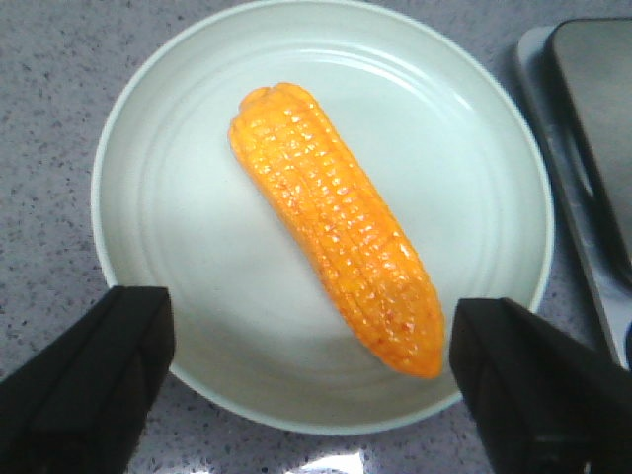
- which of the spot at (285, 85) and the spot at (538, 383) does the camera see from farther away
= spot at (285, 85)
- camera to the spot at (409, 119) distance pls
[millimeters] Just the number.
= 251
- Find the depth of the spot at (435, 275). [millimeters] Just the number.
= 225
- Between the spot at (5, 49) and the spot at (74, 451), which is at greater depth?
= spot at (5, 49)
